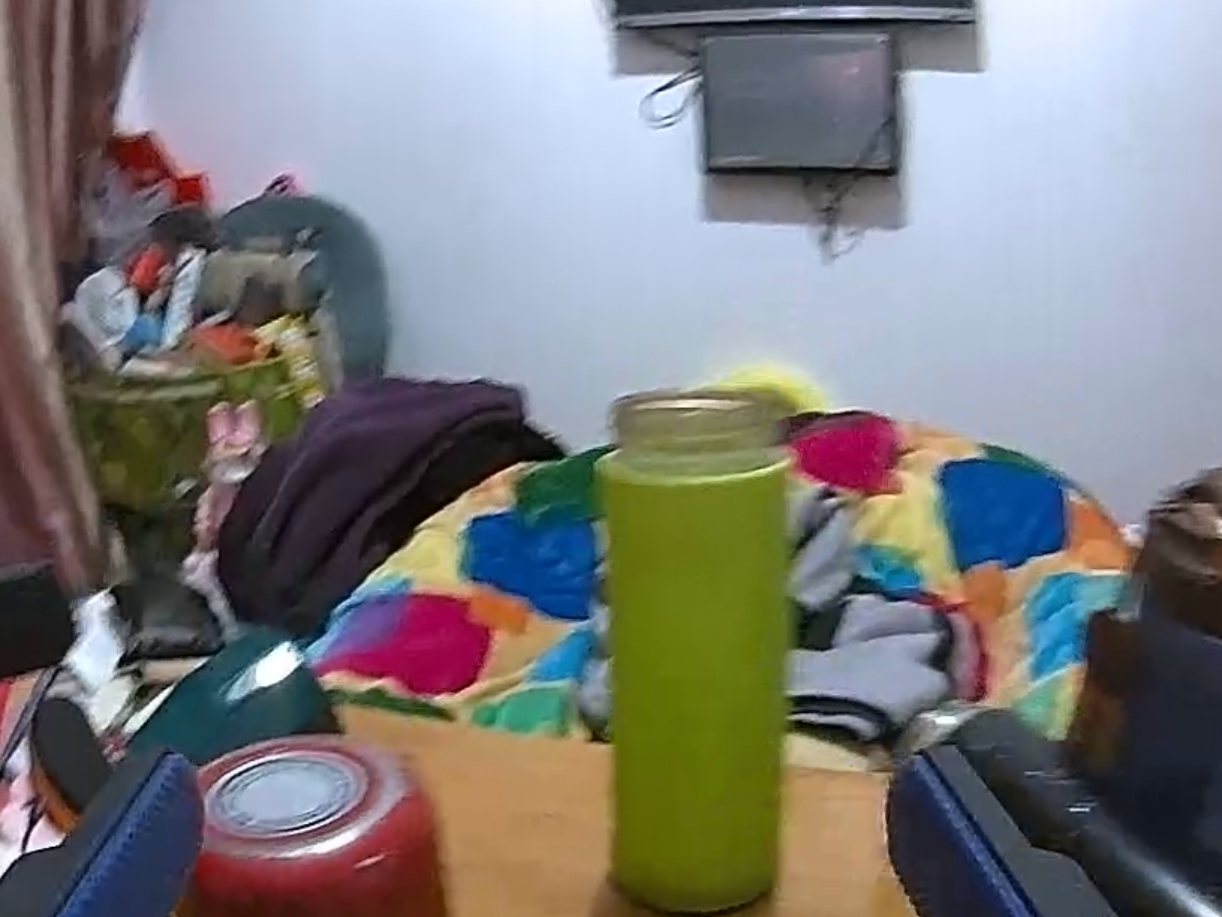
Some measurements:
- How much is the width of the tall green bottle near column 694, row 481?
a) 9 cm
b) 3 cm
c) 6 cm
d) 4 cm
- c)
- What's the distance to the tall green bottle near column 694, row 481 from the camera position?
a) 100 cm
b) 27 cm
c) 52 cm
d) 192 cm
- b)
